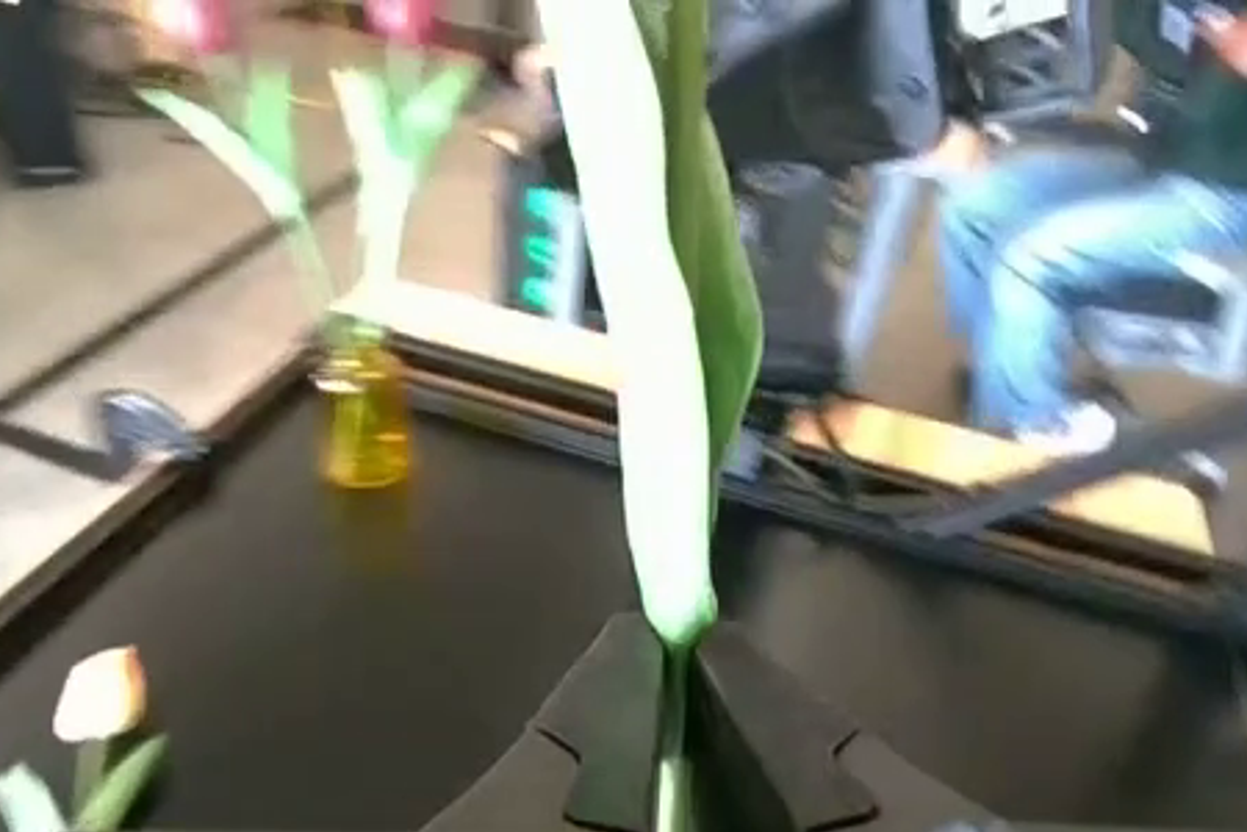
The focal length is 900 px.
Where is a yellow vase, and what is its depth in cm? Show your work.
Location: (367, 458)
Edges: (362, 339), (367, 486)
Apparent size = √((367 − 362)² + (486 − 339)²) = 147 px
Physical size ≈ 10.7 cm
Depth = focal length × physical size / apparent size = 900 × 10.7 / 147 = 65.5 cm
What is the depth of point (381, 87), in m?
0.581
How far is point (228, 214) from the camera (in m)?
3.004
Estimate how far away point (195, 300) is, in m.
2.566
